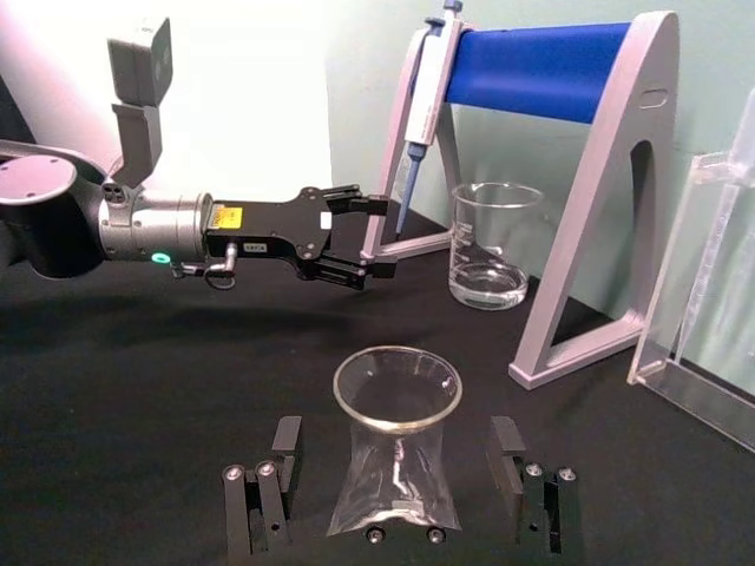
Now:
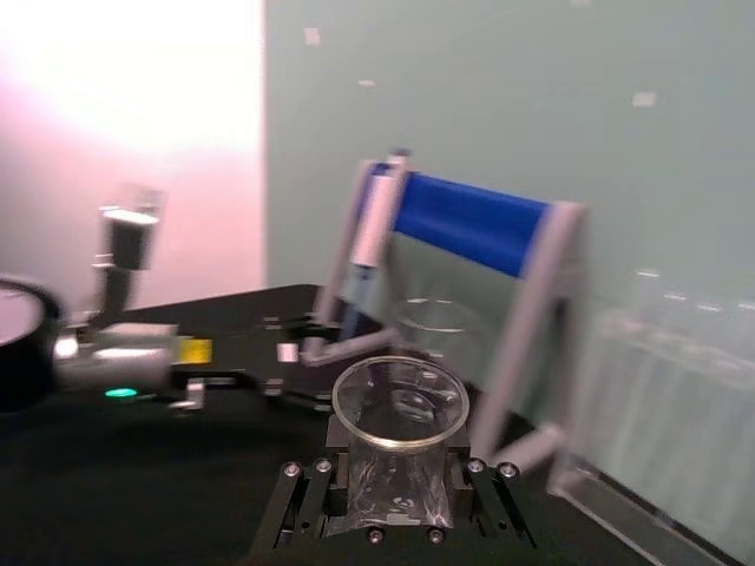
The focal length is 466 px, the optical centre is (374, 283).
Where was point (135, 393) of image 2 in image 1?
[173, 259]
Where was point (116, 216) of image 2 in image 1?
[115, 37]
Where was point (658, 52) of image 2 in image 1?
out of view
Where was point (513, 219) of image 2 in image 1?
[584, 52]
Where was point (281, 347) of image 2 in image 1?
[322, 215]
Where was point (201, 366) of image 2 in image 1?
[234, 231]
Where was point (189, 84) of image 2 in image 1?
out of view
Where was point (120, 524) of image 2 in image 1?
[172, 388]
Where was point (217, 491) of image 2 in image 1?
[264, 365]
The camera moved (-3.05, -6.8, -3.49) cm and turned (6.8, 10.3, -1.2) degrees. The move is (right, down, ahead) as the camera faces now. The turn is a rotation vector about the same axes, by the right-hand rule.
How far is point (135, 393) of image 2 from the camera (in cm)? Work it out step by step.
Same point in image 1: (173, 259)
Lens distortion: small
Without the rotation = (173, 259) rotated by (-6.8, -10.3, 1.2) degrees = (64, 309)
Shift in y = 309 - 393 = -84 px
Pixels from centre = 309 - 283 = 26 px
Depth = (focal length * move down - pixels from centre * move ahead) / shift = (466 * (-6.8) - 26 * (-3.49)) / (-84) = (-3168.8 - (-90.74)) / (-84) = -3078.06 / (-84) = 36.6 cm
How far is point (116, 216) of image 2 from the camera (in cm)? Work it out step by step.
Same point in image 1: (115, 37)
Lens distortion: small
Without the rotation = (115, 37) rotated by (-6.8, -10.3, 1.2) degrees = (17, 72)
Shift in y = 72 - 216 = -144 px
Pixels from centre = 72 - 283 = -211 px
Depth = (focal length * move down - pixels from centre * move ahead) / shift = (466 * (-6.8) - (-211) * (-3.49)) / (-144) = (-3168.8 - 736.39) / (-144) = -3905.19 / (-144) = 27.1 cm
